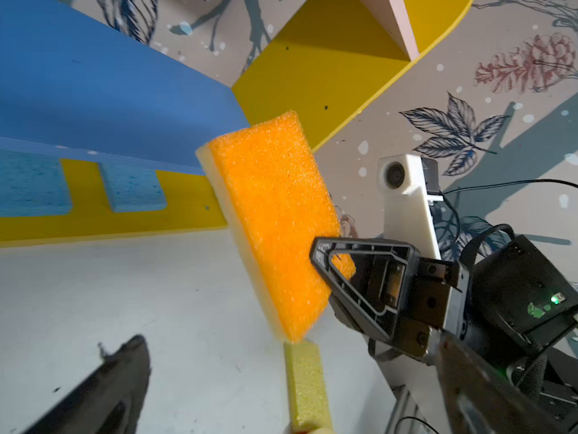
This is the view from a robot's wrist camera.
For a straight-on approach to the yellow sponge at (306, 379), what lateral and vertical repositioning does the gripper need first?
Right: 27mm, down: 373mm.
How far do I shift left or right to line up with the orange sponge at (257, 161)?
Left: 18mm.
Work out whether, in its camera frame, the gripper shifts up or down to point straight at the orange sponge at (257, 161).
Up.
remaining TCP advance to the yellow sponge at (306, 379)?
212mm.
